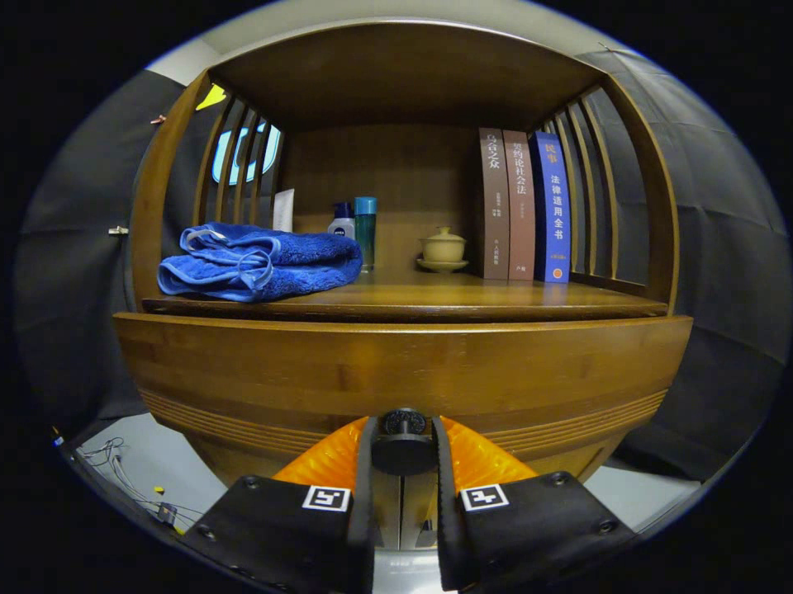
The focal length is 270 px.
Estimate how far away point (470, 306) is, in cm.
16.9
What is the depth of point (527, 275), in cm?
35.2
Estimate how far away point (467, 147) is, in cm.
45.0
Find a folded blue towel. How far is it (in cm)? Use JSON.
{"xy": [255, 261], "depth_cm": 19.1}
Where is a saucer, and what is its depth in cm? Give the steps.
Pixel: (443, 266)
Endpoints: (419, 265), (463, 266)
Size in pixels = √((463 - 419)² + (266 - 265)²) = 44 px
True size ≈ 7.0 cm
Distance = focal length · true size / size in pixels = 270 · 7.0 / 44 = 43.0 cm
